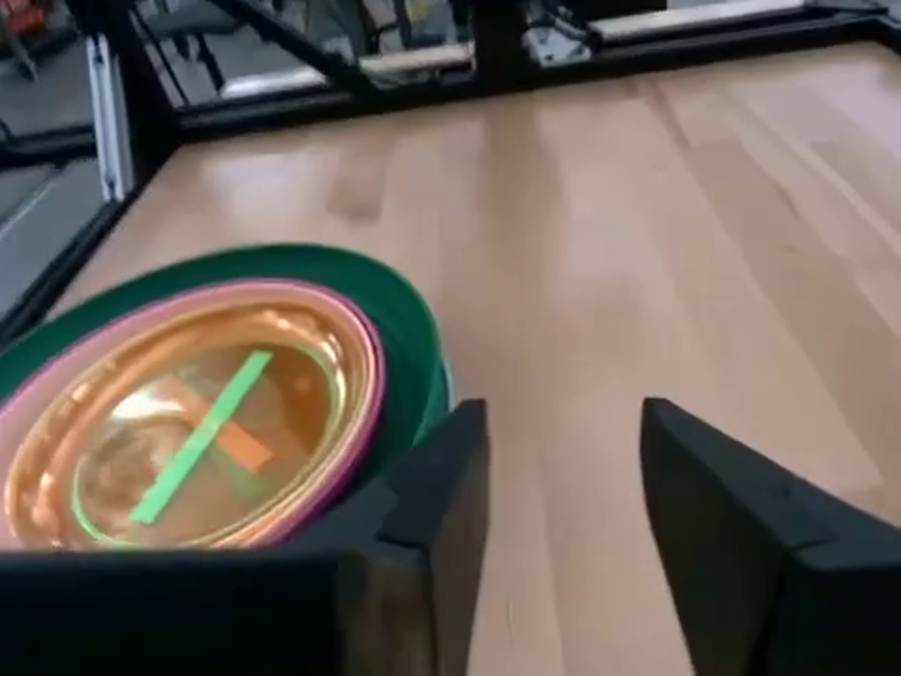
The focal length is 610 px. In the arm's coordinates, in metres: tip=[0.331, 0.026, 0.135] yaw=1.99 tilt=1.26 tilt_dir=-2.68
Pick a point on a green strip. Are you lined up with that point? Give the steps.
Green strip: pixel (158, 494)
Going straight down, the gripper lands: below the picture
Gap right in the picture ≈ -0.170 m
Gap up in the picture ≈ 0.082 m
Picture right, in the arm's axes = (cos(yaw), sin(yaw)) = (cos(1.99), sin(1.99)) = (-0.407, 0.913)
Picture up, in the arm's axes = (-sin(yaw), cos(yaw)) = (-0.913, -0.407)
Move = gap right · picture right + gap up · picture up = -0.170 · (-0.407, 0.913) + 0.082 · (-0.913, -0.407) = (-0.006, -0.189) m
Target = tip + move = (0.331, 0.026) + (-0.006, -0.189) = (0.325, -0.163) m
Distance to move = √((-0.006)² + (-0.189)²) = 0.189 m
Lined up (within 0.02 m)? 0.189 ≥ 0.02, so no
